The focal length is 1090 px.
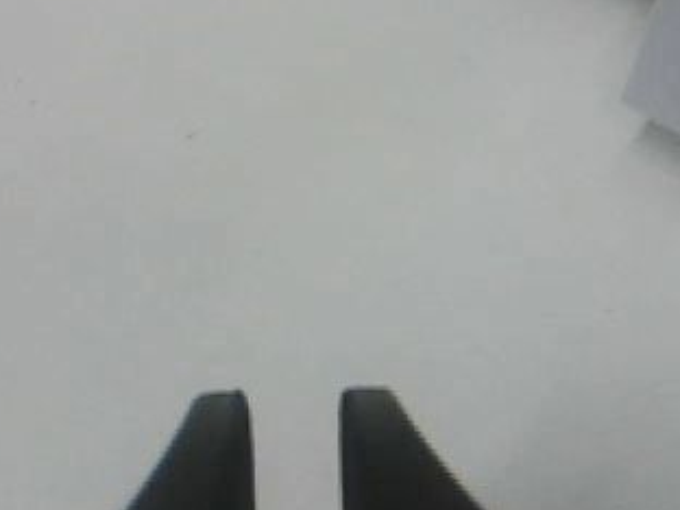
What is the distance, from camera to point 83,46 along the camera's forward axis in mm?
257

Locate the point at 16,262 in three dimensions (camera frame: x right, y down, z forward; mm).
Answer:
(-70, 2, 234)

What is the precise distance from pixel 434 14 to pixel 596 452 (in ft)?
0.351

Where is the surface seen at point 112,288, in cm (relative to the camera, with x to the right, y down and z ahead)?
(-4.9, 0.7, 23.1)

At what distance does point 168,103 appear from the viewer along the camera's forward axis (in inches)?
9.82

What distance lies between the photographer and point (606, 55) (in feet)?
0.826

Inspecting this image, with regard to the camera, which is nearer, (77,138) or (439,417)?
(439,417)

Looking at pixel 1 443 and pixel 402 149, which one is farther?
pixel 402 149

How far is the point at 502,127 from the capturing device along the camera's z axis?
0.245 m

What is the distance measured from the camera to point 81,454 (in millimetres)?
217

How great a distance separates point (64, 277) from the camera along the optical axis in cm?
23.2

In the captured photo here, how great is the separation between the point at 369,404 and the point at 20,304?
0.447 feet

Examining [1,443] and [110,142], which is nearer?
[1,443]

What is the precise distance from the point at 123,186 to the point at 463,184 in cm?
7.5

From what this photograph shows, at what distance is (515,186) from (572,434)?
2.15 inches

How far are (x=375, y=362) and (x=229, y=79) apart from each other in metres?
0.077

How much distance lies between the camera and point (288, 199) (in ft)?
0.784

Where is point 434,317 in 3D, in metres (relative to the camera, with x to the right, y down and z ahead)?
(0.019, 0.013, 0.227)

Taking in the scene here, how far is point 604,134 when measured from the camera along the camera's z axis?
24.4 centimetres

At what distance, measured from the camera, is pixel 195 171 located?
24.2 centimetres

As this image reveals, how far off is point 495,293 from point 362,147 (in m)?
0.044
